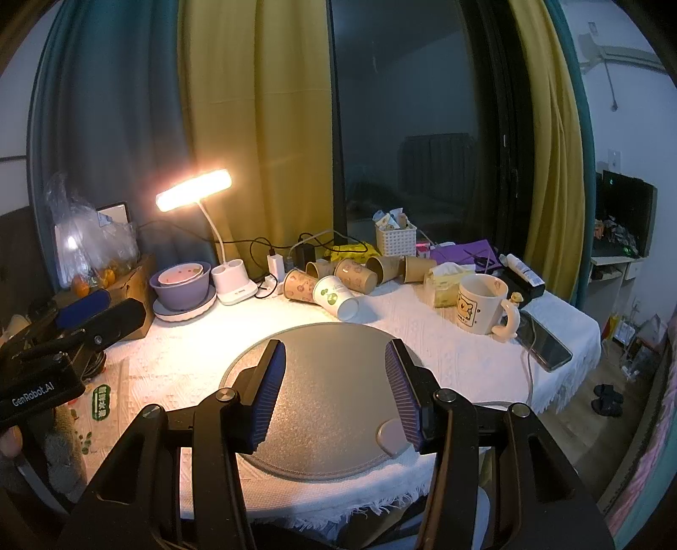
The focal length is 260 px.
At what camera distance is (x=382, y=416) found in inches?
11.79

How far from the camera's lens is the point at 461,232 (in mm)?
1193

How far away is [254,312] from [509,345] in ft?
1.730

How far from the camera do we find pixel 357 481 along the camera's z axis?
0.721 ft

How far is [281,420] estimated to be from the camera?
0.301 metres

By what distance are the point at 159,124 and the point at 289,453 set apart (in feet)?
2.333

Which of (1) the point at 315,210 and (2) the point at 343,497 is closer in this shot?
(2) the point at 343,497

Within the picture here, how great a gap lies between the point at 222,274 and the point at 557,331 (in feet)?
2.513

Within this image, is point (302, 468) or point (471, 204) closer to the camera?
point (302, 468)

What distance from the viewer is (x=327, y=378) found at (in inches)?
14.60

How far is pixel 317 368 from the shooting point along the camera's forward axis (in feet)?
1.292

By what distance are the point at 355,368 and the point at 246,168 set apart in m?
0.521

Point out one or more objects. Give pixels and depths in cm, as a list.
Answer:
- mat [322, 406]: 32.2 cm
- tissue pack [444, 284]: 51.1 cm
- phone [546, 343]: 34.7 cm
- cartoon mug [482, 303]: 39.8 cm

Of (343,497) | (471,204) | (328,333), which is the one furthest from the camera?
(471,204)

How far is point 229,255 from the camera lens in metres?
0.639

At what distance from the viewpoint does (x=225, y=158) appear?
542 millimetres

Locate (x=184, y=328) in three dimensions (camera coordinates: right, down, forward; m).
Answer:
(-0.336, 0.113, 0.504)

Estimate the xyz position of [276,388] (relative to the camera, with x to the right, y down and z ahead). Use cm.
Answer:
(-2.5, 4.7, 10.0)
